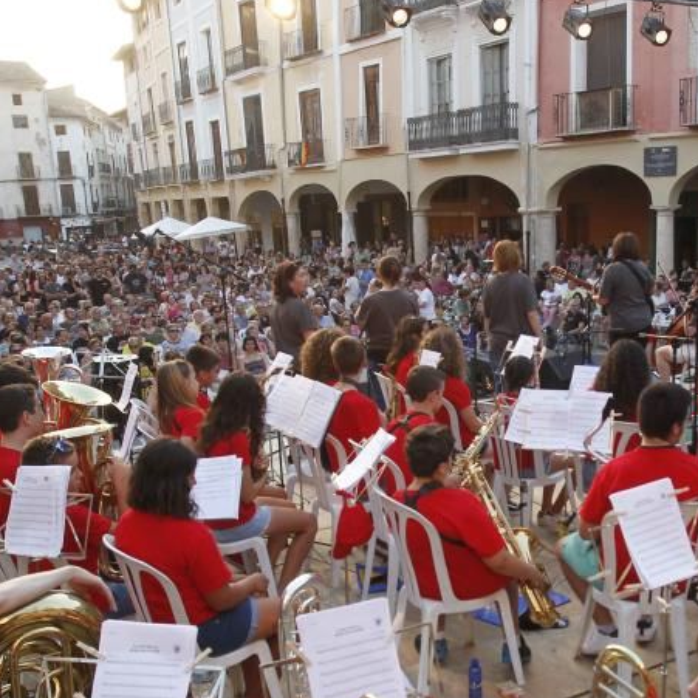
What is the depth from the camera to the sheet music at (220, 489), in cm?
391.0
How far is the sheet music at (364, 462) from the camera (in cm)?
383.0
